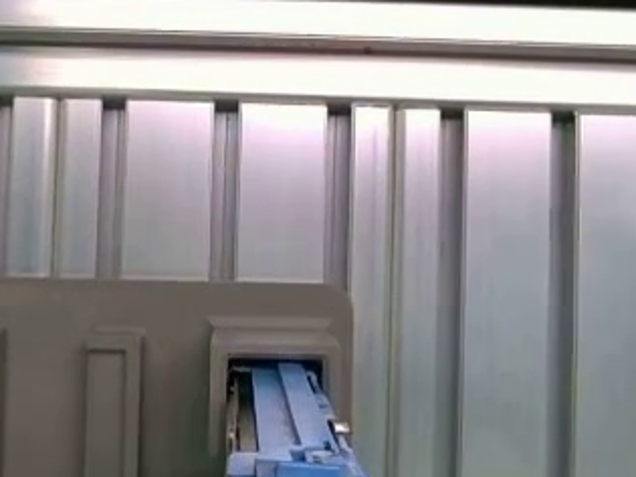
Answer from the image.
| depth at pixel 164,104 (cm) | 27.3 |
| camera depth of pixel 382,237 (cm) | 28.4 |
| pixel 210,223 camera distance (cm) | 27.7 |
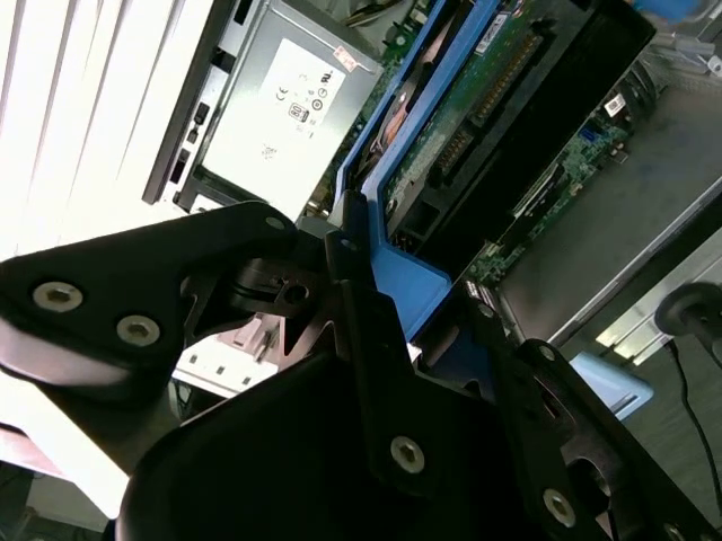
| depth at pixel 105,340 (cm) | 6.5 |
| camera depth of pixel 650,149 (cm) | 40.1 |
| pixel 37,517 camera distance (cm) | 208.9 |
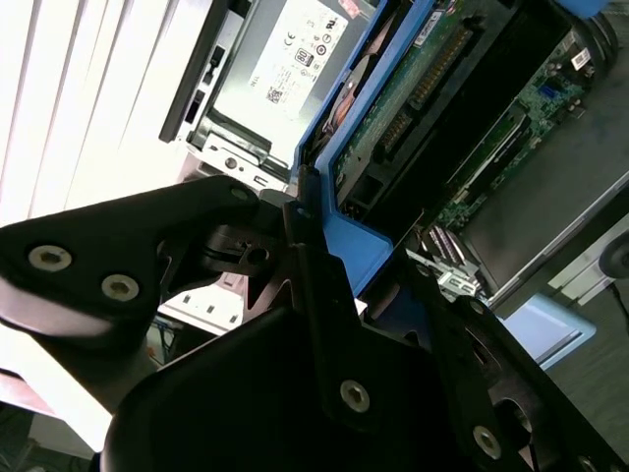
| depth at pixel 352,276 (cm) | 13.5 |
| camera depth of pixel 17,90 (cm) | 44.2 |
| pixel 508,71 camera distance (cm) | 11.1 |
